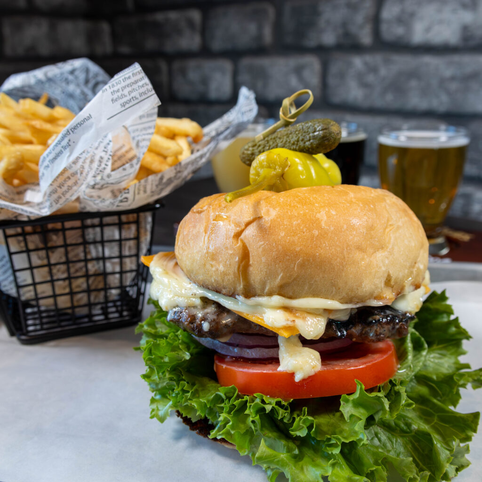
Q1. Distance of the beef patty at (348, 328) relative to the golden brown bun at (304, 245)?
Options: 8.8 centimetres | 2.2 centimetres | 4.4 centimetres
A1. 4.4 centimetres

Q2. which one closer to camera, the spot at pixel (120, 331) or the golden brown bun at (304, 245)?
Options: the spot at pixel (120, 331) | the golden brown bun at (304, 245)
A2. the golden brown bun at (304, 245)

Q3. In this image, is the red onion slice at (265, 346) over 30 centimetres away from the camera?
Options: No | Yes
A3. Yes

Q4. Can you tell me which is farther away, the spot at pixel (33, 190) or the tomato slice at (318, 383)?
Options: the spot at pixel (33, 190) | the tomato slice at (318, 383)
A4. the spot at pixel (33, 190)

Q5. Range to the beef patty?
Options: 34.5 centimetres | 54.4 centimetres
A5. 34.5 centimetres

